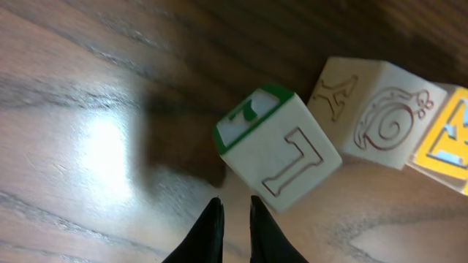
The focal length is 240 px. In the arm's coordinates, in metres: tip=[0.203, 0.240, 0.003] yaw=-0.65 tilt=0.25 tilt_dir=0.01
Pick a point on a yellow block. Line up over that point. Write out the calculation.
Yellow block: pixel (442, 152)
Spot straight below the gripper: (224, 196)
Gap right in the image ≈ 0.075 m
Gap up in the image ≈ 0.029 m
Image right, in the arm's axes = (cos(yaw), sin(yaw)) = (cos(-0.65), sin(-0.65)) = (0.796, -0.605)
Image up, in the arm's axes = (-sin(yaw), cos(yaw)) = (0.605, 0.796)
Move = gap right × image right + gap up × image up = 0.075 × (0.796, -0.605) + 0.029 × (0.605, 0.796) = (0.077, -0.022) m
New position = tip + move = (0.203, 0.240) + (0.077, -0.022) = (0.280, 0.218) m
Distance to move = √(0.077² + (-0.022)²) = 0.080 m
Already lined up (within 0.02 m)? 0.080 ≥ 0.02, so no
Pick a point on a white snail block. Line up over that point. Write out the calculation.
White snail block: pixel (374, 104)
Spot straight below the gripper: (224, 196)
Gap right in the image ≈ 0.043 m
Gap up in the image ≈ 0.047 m
Image right, in the arm's axes = (cos(yaw), sin(yaw)) = (cos(-0.65), sin(-0.65)) = (0.796, -0.605)
Image up, in the arm's axes = (-sin(yaw), cos(yaw)) = (0.605, 0.796)
Move = gap right × image right + gap up × image up = 0.043 × (0.796, -0.605) + 0.047 × (0.605, 0.796) = (0.063, 0.011) m
New position = tip + move = (0.203, 0.240) + (0.063, 0.011) = (0.266, 0.251) m
Distance to move = √(0.063² + 0.011²) = 0.064 m
Already lined up (within 0.02 m)? 0.064 ≥ 0.02, so no
